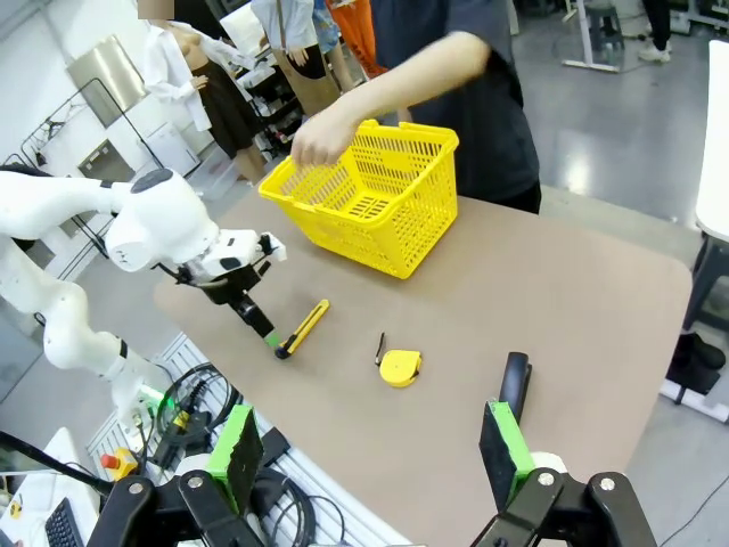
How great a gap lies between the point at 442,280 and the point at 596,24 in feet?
11.649

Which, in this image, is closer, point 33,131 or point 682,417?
point 682,417

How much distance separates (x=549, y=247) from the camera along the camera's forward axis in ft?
2.257

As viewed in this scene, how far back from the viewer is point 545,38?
10.746 feet

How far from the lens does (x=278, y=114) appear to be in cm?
296.7

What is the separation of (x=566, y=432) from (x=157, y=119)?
182.79 inches

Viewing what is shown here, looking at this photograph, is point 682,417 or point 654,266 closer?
point 654,266

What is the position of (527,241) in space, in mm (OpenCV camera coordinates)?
(299, -75, 716)

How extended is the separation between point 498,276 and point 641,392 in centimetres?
31.7

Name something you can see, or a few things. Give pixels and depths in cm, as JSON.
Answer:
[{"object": "yellow tape measure", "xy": [400, 367], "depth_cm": 63.1}, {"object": "yellow basket", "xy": [370, 195], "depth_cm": 96.8}, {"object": "black stapler", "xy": [516, 384], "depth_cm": 51.2}]

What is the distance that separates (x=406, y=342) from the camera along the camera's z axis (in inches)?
26.95

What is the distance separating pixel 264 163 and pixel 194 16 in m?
1.495

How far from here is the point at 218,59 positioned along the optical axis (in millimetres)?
2112

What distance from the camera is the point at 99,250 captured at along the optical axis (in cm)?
377.6

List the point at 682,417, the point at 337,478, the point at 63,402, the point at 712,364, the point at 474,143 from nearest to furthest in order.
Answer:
the point at 337,478 < the point at 474,143 < the point at 712,364 < the point at 682,417 < the point at 63,402

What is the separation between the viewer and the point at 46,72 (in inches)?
110.83

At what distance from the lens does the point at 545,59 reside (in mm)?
2984

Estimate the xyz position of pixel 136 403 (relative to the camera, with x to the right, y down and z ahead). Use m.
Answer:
(-0.599, 0.319, 0.940)
